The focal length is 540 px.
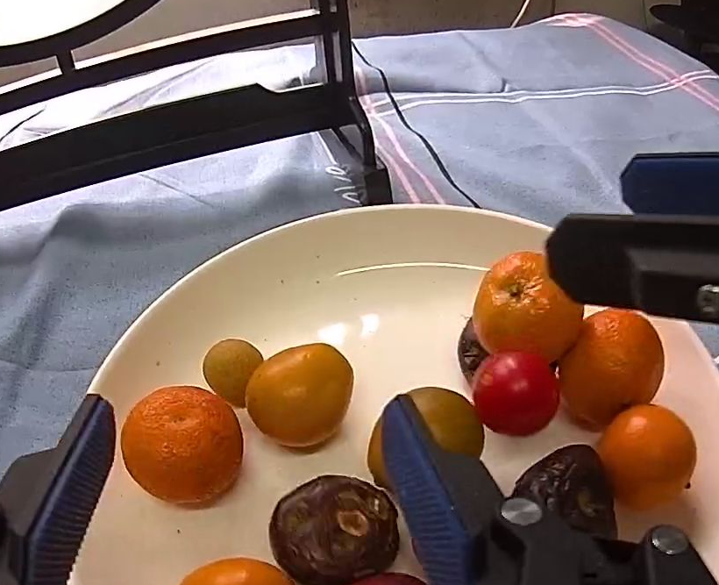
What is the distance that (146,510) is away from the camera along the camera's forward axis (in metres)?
0.175

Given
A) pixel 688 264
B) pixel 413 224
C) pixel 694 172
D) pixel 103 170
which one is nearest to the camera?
pixel 688 264

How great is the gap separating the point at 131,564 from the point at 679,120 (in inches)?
20.14

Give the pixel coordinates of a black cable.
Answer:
(436, 155)

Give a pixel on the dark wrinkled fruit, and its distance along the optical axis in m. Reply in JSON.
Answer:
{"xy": [336, 533], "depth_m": 0.156}

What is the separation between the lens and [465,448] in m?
0.175

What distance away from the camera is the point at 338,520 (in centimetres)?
15.9

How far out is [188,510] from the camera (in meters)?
0.181

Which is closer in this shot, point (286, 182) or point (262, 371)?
point (262, 371)

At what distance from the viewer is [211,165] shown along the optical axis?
0.380m

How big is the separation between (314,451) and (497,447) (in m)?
0.072

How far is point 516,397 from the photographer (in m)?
0.166

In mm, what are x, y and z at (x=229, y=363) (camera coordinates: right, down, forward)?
(-51, 28, 209)

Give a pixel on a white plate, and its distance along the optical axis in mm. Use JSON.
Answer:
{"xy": [343, 244], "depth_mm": 263}

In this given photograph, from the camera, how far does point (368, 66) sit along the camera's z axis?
488mm

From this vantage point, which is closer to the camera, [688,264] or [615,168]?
[688,264]

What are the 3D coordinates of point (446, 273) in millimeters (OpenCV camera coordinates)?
(43, -9, 262)

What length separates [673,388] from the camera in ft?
0.645

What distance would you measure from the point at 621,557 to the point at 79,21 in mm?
344

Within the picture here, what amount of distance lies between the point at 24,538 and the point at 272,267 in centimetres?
19.4

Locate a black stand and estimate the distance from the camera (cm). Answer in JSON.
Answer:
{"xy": [115, 152], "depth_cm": 31.7}
